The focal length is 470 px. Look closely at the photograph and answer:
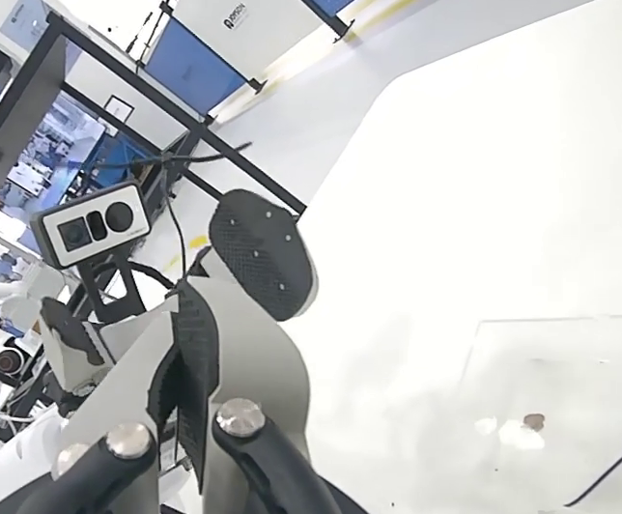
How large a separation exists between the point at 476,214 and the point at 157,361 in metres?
0.36

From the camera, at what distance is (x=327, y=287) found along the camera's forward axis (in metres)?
0.51

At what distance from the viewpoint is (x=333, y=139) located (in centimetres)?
223.5

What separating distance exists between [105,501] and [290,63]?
3557 mm

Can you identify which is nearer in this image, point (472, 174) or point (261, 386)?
point (261, 386)

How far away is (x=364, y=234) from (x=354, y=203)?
2.53 inches

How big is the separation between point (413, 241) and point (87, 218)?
0.30 meters

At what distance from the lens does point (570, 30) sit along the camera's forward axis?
1.522ft

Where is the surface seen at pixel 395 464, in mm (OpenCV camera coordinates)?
(55, 141, 326)

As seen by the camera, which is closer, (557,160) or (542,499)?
(542,499)

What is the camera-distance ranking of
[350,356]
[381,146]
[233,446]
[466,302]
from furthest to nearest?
[381,146]
[350,356]
[466,302]
[233,446]

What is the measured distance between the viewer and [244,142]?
335.9 cm

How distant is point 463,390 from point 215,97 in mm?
3931

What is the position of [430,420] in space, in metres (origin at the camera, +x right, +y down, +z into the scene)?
(0.077, 0.110, 0.328)

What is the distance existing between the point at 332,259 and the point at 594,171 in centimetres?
24.9

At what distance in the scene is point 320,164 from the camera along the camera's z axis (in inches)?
85.83

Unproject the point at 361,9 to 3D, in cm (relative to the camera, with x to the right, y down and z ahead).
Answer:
(29.3, -145.4, 293.6)

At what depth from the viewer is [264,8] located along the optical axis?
3001mm

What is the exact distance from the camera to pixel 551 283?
32.9 cm

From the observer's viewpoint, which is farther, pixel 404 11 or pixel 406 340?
pixel 404 11

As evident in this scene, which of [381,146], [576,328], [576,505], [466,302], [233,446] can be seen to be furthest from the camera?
[381,146]

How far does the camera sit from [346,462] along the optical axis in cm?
35.6

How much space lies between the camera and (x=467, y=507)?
0.28m
